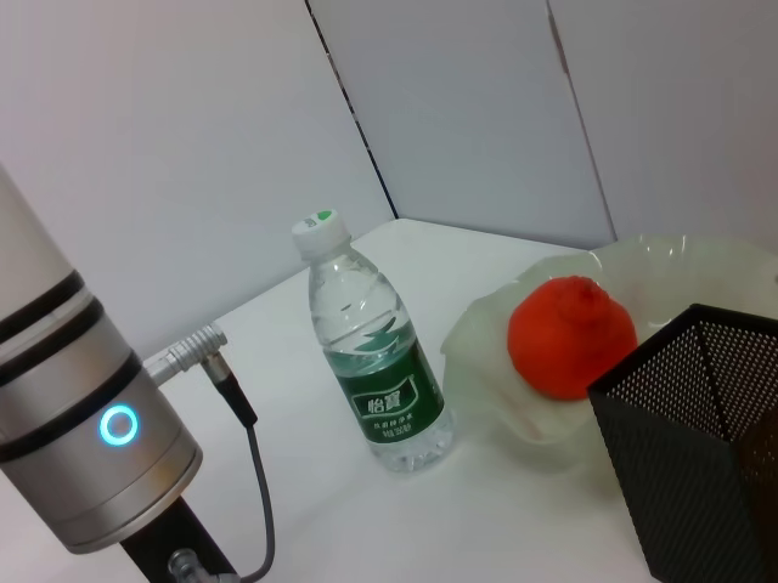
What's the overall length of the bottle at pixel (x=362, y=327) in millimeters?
Estimated 180 mm.

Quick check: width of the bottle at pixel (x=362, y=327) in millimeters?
Best guess: 58 mm.

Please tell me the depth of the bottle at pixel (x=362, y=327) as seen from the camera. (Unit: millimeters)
Maybe 449 mm.

